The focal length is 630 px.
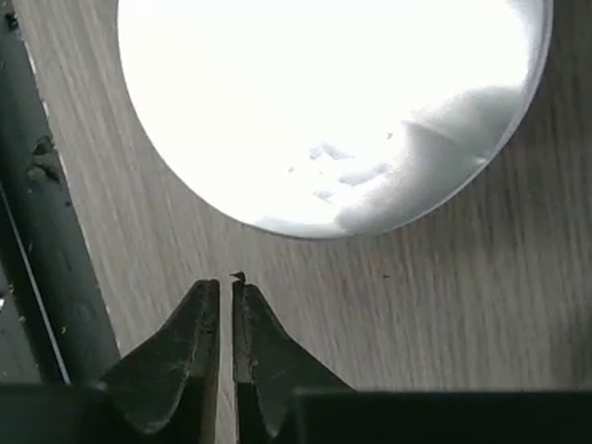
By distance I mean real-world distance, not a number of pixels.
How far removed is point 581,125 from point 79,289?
0.647ft

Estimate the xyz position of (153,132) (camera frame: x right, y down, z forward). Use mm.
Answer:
(-31, -19, 132)

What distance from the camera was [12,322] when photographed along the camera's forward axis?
0.254 m

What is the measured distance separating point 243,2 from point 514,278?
0.120 metres

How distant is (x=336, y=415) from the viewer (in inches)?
1.43

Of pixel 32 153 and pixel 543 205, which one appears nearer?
pixel 543 205

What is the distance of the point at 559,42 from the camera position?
6.67 inches

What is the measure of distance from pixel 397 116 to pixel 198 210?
0.357 ft

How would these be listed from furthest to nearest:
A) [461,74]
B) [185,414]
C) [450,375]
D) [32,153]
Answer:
[32,153] → [450,375] → [461,74] → [185,414]

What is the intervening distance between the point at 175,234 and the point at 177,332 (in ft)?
0.383

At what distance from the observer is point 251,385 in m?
0.085

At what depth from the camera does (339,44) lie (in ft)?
0.386

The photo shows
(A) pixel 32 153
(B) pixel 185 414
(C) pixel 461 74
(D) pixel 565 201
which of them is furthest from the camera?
(A) pixel 32 153

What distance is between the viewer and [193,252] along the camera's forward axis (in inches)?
8.63

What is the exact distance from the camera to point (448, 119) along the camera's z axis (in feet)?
0.383

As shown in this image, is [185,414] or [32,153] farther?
[32,153]

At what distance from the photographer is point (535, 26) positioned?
10.9 cm

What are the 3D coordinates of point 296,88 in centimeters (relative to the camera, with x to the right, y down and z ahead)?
(0.0, -2.6, 12.2)

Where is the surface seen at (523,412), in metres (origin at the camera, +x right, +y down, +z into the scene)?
(0.012, 0.010, 0.034)

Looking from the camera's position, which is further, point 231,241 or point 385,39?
point 231,241

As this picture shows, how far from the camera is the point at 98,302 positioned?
26.2 centimetres

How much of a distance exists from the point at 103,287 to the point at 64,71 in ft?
0.267

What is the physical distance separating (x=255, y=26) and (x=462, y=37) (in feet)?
0.124
